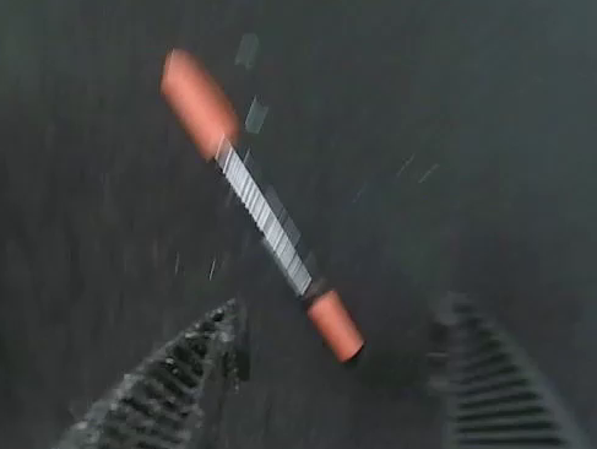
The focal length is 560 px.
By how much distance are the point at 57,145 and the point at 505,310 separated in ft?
0.664

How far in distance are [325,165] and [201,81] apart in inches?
2.47

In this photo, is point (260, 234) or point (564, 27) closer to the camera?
point (260, 234)

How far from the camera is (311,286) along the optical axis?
230 millimetres

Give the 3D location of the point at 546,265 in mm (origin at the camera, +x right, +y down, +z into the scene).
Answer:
(116, 19, 263)

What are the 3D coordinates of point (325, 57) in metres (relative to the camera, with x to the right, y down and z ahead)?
(0.012, -0.075, 0.254)

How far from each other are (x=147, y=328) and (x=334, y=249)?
0.270ft

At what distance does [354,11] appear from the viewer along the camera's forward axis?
0.863ft

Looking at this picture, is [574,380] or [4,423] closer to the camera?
[4,423]

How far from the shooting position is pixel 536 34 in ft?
0.953

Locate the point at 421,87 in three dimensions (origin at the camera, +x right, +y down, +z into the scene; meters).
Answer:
(0.057, -0.064, 0.264)

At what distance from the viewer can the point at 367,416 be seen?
22.4 centimetres

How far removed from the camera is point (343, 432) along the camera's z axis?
0.722 feet

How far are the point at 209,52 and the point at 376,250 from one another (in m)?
0.111

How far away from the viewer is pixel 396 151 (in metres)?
0.254

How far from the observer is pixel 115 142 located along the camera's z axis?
220mm

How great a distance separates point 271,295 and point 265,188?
4.5cm

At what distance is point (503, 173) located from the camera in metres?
0.268

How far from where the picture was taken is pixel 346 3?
0.263 metres
